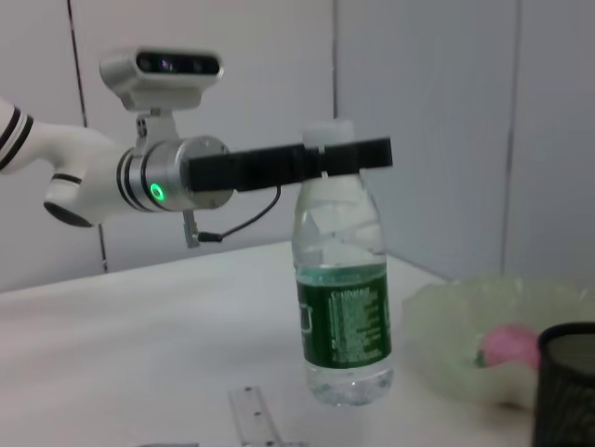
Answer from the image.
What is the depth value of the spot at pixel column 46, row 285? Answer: about 0.837 m
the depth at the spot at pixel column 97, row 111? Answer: about 0.816 m
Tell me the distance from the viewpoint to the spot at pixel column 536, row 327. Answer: about 0.581 m
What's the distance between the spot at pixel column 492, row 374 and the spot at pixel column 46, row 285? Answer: about 0.659 m
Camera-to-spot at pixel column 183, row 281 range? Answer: about 0.809 m
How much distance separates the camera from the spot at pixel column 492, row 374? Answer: about 0.442 m
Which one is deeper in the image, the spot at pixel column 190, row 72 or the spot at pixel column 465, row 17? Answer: the spot at pixel column 465, row 17
